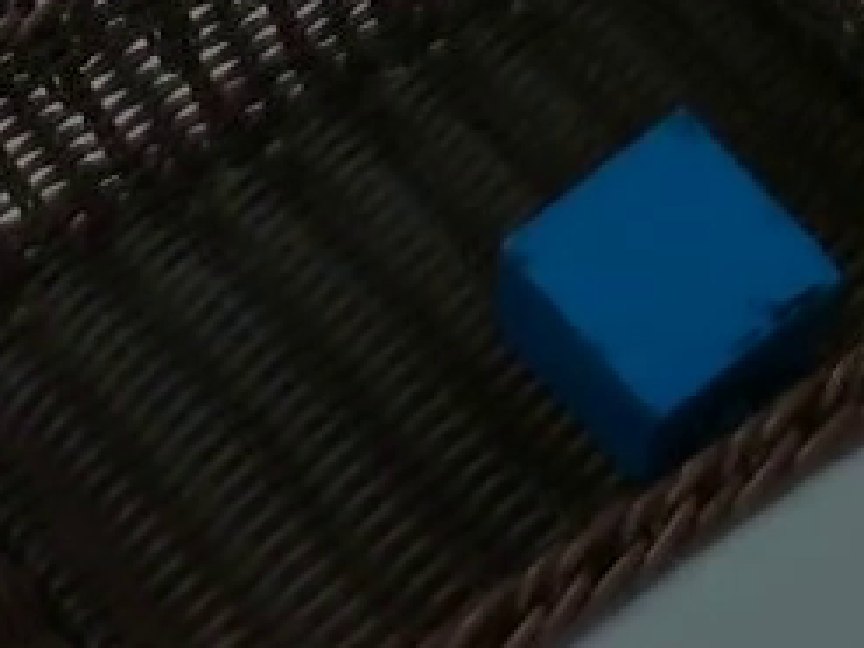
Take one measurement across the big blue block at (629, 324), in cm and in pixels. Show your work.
True span ≈ 6.5 cm
Opposite edges: (548, 388), (780, 207)
Span in pixels = √((780 - 548)² + (388 - 207)²) = 294 px
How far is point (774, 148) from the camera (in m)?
0.503
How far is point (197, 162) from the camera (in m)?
0.504
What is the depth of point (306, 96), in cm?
51.2
